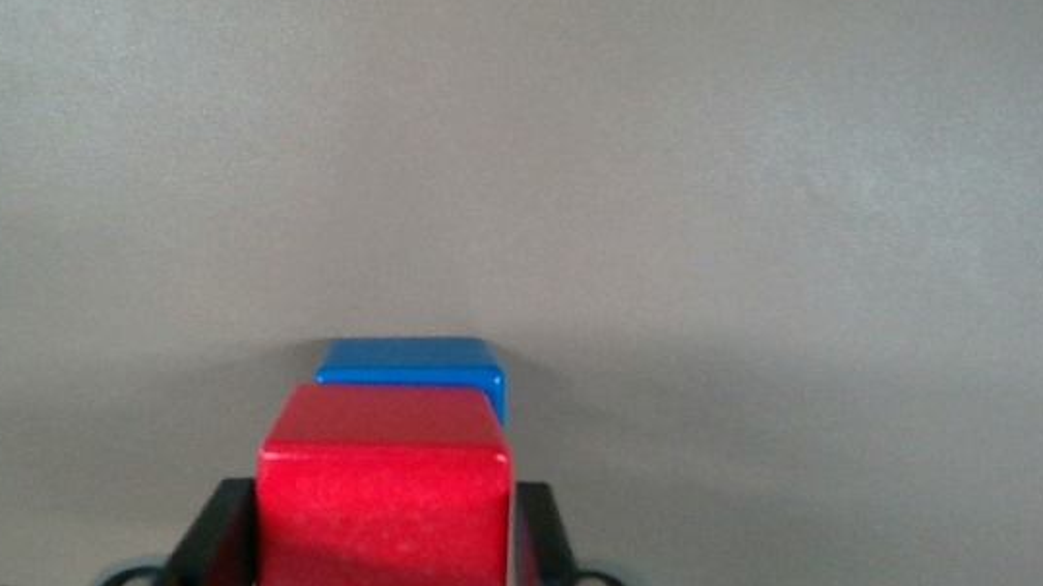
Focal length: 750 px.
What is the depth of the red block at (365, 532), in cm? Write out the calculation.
Physical size ≈ 4.7 cm
Edges: (259, 531), (505, 534)
Size in the image = sqrt((505 - 259)^2 + (534 - 531)^2) = 246 px
Distance = focal length * physical size / size in the image = 750 * 4.7 / 246 = 14.3 cm
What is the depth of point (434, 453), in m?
0.144
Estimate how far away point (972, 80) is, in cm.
24.4
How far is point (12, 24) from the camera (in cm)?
22.7
